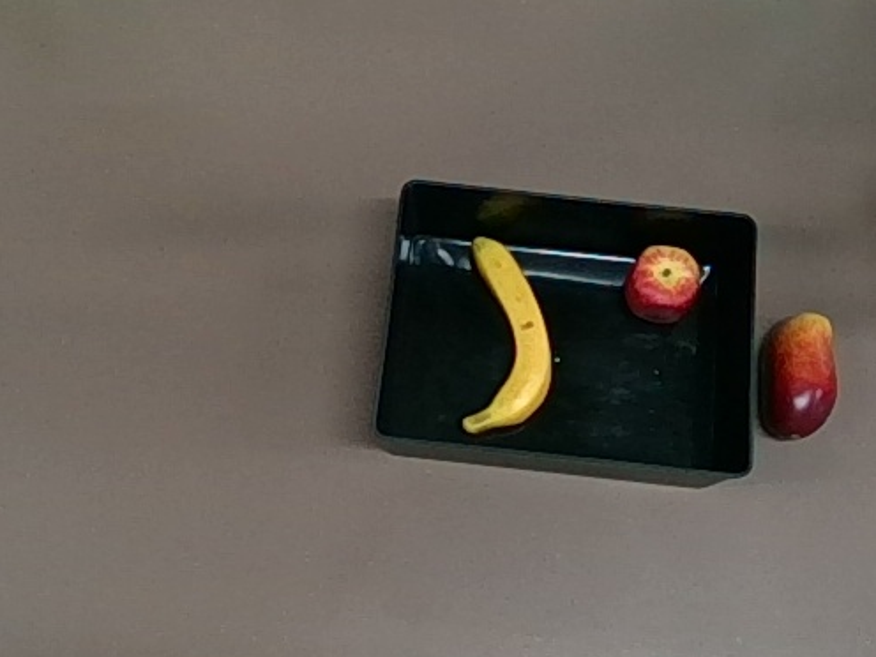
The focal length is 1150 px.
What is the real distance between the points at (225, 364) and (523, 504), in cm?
31.1
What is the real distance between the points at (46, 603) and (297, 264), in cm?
39.1
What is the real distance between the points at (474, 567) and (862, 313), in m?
0.453
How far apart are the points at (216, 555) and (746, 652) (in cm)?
47.9
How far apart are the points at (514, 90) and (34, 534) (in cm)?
64.3
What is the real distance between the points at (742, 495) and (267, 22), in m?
0.681
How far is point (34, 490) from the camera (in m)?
1.060
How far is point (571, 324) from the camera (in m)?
1.109
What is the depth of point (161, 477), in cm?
106.6
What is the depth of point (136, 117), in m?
1.186
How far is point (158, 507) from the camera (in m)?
1.055
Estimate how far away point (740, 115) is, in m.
1.187
